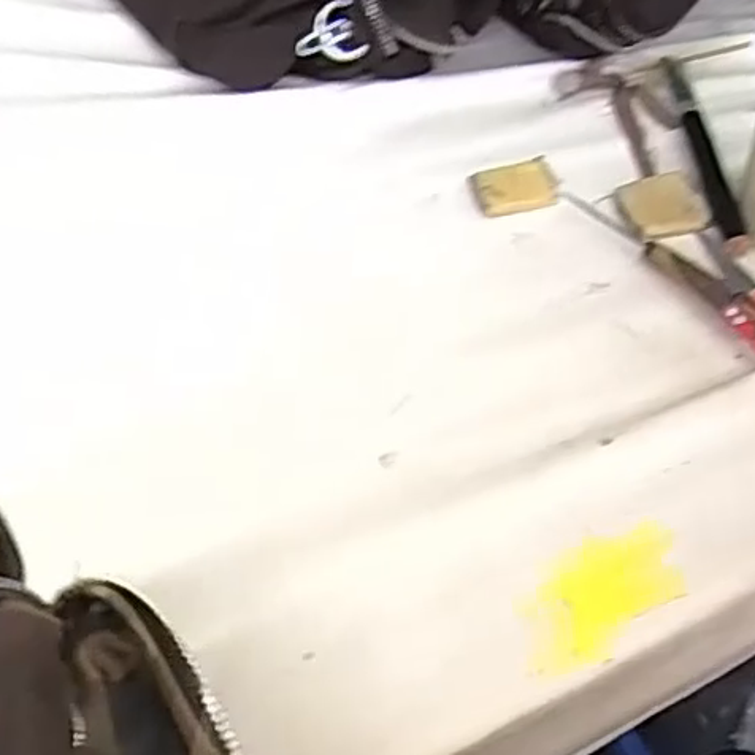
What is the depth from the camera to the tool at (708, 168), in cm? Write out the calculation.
Opposite edges: (667, 57), (741, 253)
Real size across the line of sight ≈ 10.3 cm
Size in the image = √((741 − 667)² + (253 − 57)²) = 210 px
Focal length ≈ 950 px
Depth = focal length × real size / size in the image = 950 × 10.3 / 210 = 46.6 cm
